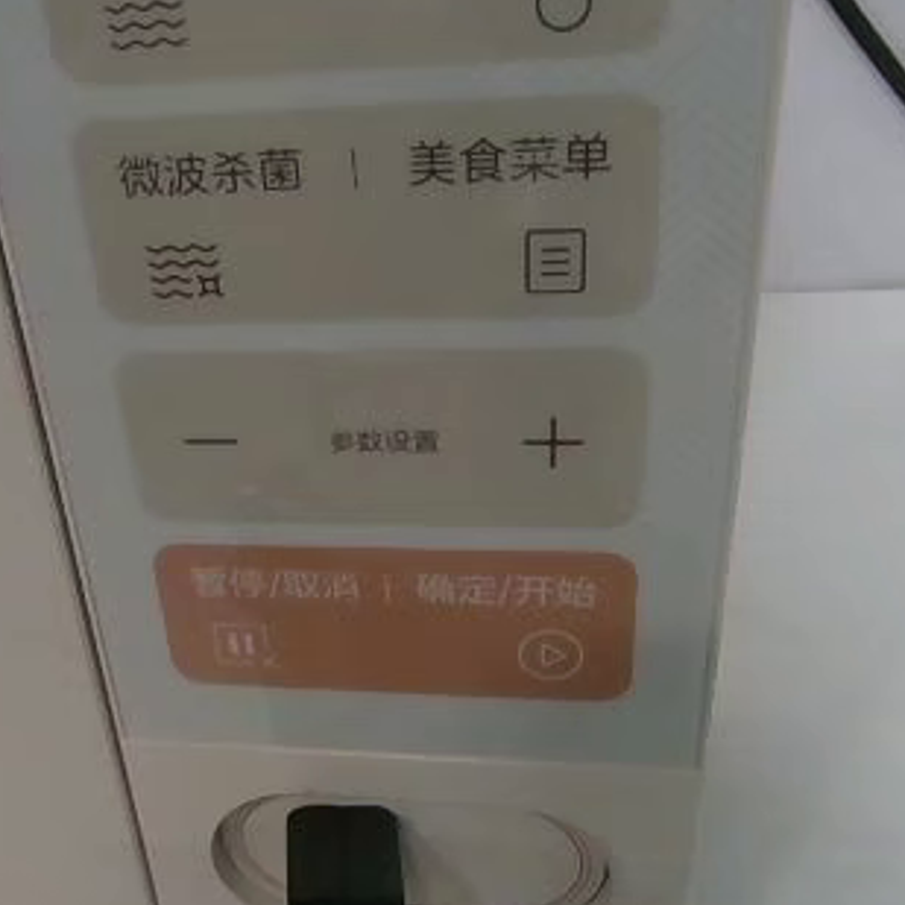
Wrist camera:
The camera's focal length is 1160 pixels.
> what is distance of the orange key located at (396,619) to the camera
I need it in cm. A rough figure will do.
About 14 cm
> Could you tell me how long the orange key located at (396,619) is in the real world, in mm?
About 59 mm
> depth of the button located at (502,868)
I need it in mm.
About 165 mm
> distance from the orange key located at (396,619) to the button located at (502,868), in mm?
About 48 mm
